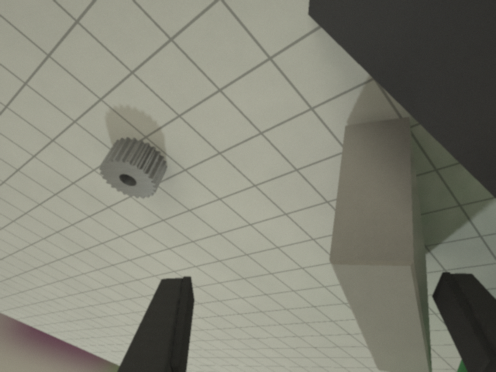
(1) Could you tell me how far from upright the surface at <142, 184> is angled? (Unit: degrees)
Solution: 90
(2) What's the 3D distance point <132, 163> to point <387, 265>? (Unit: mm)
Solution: 107
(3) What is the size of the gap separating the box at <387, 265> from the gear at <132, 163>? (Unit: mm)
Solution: 80
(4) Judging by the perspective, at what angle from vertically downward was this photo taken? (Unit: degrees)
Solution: 53
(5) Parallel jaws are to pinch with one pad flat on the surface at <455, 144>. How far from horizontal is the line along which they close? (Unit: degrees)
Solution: 35
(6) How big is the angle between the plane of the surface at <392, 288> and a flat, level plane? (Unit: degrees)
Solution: 0
